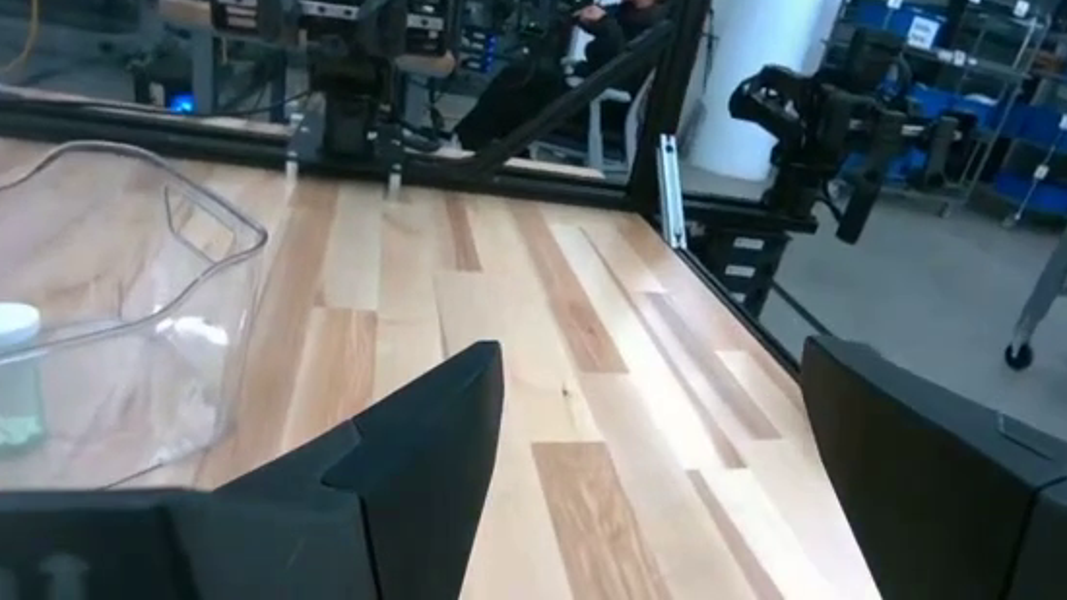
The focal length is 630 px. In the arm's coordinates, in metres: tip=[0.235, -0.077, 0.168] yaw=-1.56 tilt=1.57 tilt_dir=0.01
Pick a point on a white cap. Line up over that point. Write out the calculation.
White cap: at (0, 325)
Where the gripper would land: below the picture
Offset right in the picture ≈ -0.235 m
Offset up in the picture ≈ 0.137 m
Picture right, in the arm's axes = (cos(yaw), sin(yaw)) = (cos(-1.56), sin(-1.56)) = (0.011, -1.000)
Picture up, in the arm's axes = (-sin(yaw), cos(yaw)) = (1.000, 0.011)
Move = offset right · picture right + offset up · picture up = -0.235 · (0.011, -1.000) + 0.137 · (1.000, 0.011) = (0.134, 0.237) m
Target = tip + move = (0.235, -0.077) + (0.134, 0.237) = (0.369, 0.160) m
Length of the move = √(0.134² + 0.237²) = 0.272 m
Lined up before moving (within 0.02 m)? 0.272 ≥ 0.02, so no
